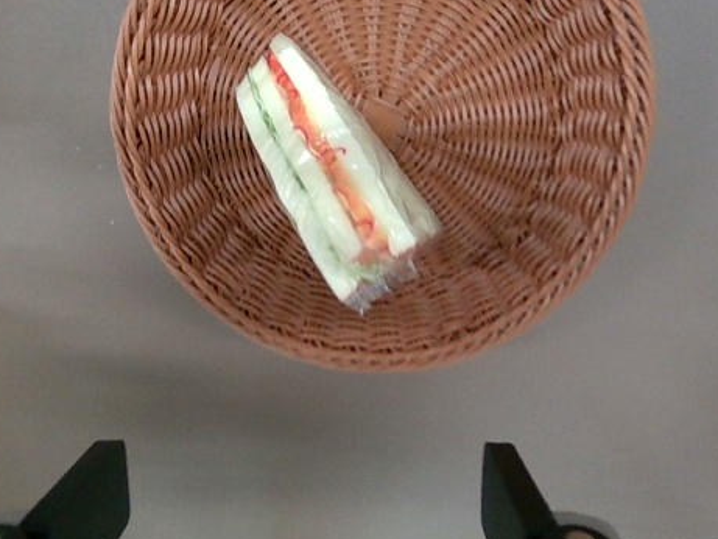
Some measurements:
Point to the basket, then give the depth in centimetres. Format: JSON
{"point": [563, 63], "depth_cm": 34.6}
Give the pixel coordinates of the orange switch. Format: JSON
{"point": null}
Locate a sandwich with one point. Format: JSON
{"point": [335, 170]}
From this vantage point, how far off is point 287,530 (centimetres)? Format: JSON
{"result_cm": 50.9}
